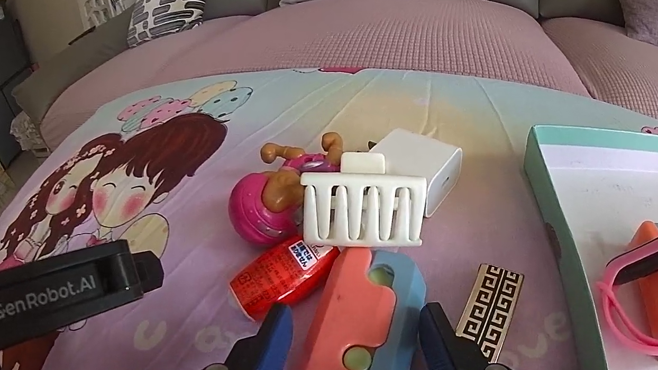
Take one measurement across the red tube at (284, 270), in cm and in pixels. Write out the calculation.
Real size ≈ 2.7 cm
Edges: (271, 248), (301, 299)
Size in the image = √((301 - 271)² + (299 - 248)²) = 59 px
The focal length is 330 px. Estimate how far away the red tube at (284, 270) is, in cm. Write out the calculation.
Distance = focal length × real size / size in the image = 330 × 2.7 / 59 = 15.1 cm
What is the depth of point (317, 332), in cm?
11.7
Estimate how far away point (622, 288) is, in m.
0.116
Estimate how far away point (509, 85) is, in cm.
25.8
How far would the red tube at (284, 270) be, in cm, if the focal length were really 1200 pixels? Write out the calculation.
Distance = focal length × real size / size in the image = 1200 × 2.7 / 59 = 54.9 cm
